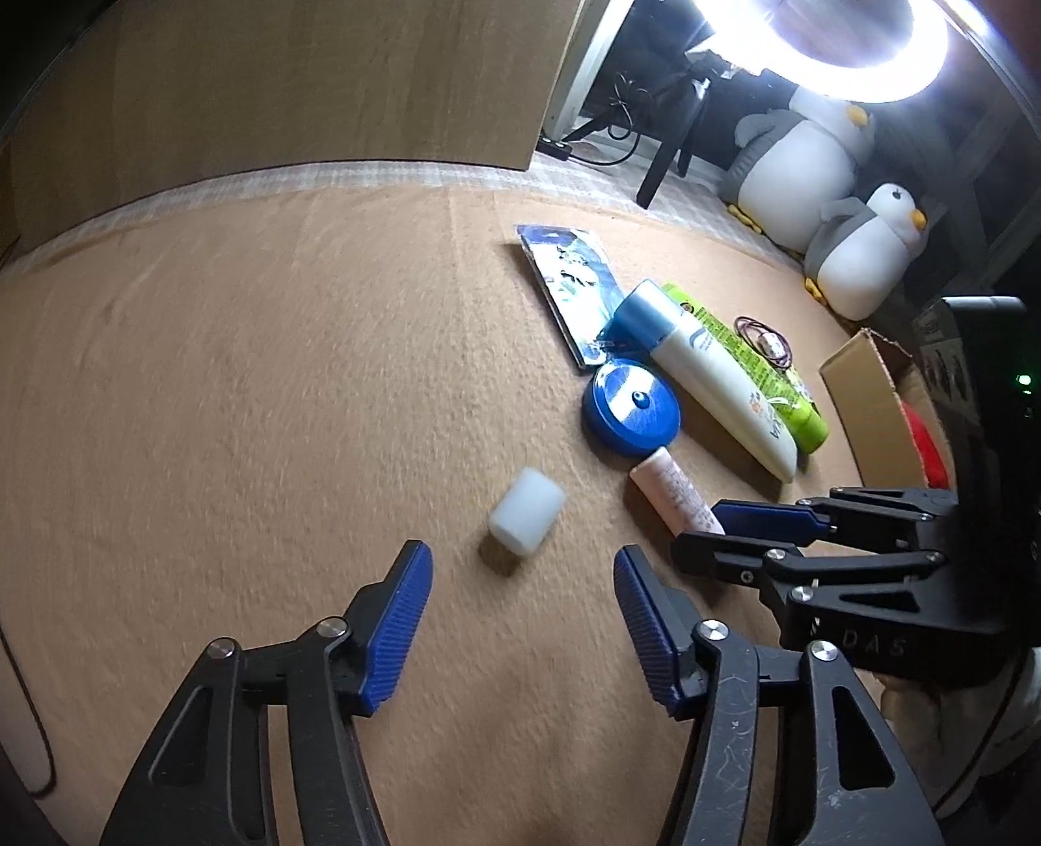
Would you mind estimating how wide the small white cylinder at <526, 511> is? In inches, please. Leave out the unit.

0.9

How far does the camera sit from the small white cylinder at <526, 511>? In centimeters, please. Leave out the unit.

14.8

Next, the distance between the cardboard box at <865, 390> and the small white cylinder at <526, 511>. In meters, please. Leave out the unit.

0.312

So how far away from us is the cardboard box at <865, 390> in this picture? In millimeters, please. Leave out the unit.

245

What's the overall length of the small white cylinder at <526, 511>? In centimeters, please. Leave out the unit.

3.2

